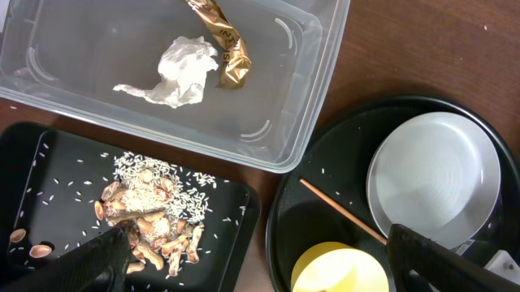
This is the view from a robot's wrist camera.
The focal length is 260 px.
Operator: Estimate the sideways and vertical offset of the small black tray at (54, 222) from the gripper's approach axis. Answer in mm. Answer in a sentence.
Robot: It's 241 millimetres to the left and 143 millimetres down in the gripper's frame.
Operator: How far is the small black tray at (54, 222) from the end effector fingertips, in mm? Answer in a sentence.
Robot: Measured at the fingertips, my distance to the small black tray at (54, 222) is 325 millimetres.
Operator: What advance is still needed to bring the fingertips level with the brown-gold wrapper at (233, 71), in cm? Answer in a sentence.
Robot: Looking down the gripper's axis, the fingertips are behind the brown-gold wrapper at (233, 71) by 22 centimetres.
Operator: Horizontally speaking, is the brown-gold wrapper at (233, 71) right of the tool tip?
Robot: no
